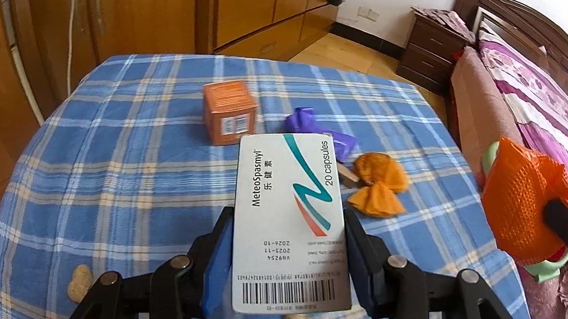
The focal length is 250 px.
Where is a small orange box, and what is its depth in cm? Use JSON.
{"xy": [228, 105], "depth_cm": 22.8}
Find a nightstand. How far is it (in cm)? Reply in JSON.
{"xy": [426, 62], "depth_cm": 161.5}
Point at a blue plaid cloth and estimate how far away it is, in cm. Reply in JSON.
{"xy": [116, 185], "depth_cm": 19.1}
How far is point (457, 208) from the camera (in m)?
0.243
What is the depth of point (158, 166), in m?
0.217
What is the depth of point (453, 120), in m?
1.314
